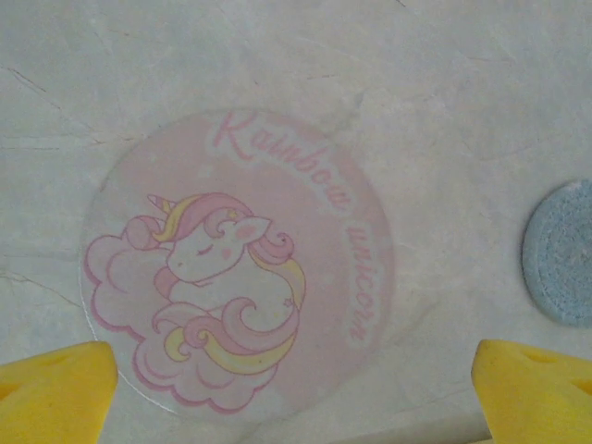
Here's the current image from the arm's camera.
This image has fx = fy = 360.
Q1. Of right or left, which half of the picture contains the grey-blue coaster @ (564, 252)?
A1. Right.

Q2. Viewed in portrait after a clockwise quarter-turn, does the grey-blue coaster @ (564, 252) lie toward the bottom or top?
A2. Bottom.

